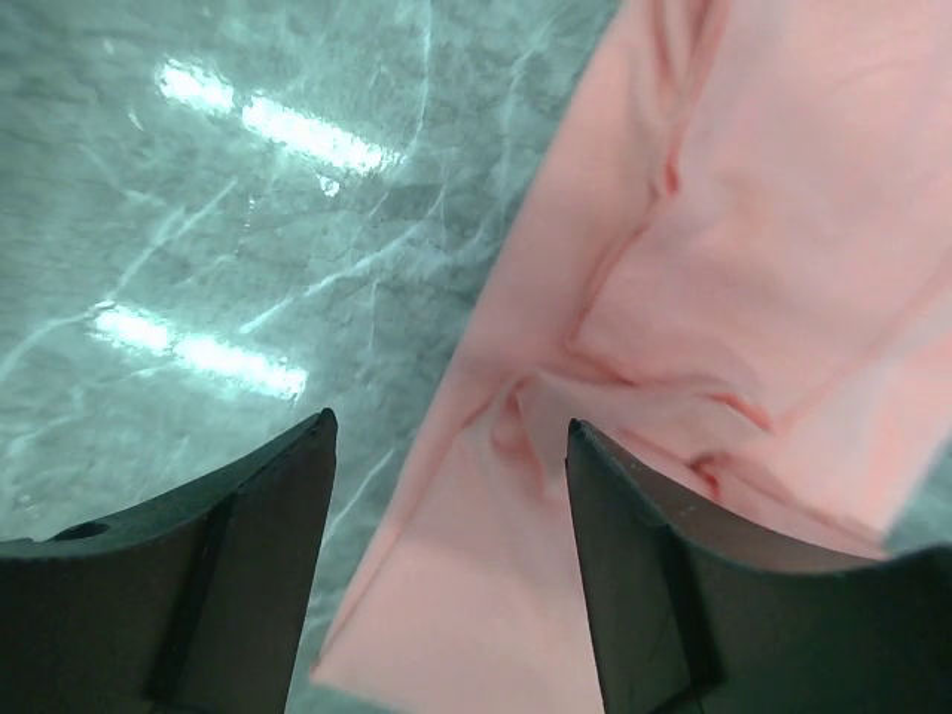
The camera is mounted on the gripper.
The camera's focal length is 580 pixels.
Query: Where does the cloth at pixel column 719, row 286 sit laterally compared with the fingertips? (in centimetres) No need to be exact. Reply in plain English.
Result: 11 centimeters to the right.
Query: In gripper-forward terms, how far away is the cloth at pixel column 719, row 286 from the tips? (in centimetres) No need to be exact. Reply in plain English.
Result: About 10 centimeters.
